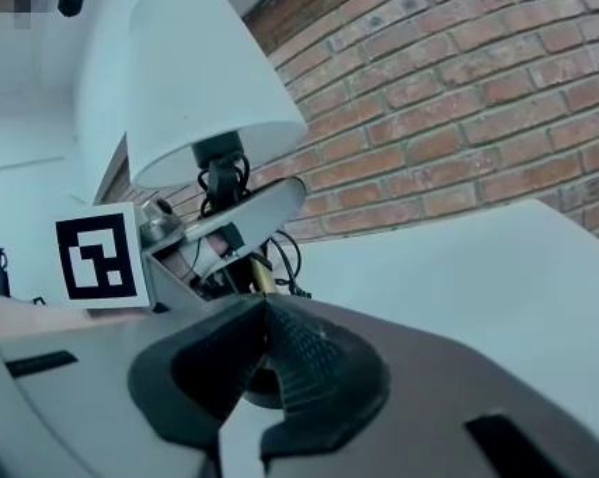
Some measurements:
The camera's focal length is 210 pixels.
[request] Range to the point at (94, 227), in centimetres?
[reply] 10.0 cm
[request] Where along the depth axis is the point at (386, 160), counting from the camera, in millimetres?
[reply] 426 mm
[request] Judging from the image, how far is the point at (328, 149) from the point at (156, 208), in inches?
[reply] 16.5 in
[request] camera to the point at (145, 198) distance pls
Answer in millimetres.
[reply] 1124 mm
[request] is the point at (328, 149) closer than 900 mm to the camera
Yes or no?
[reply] Yes
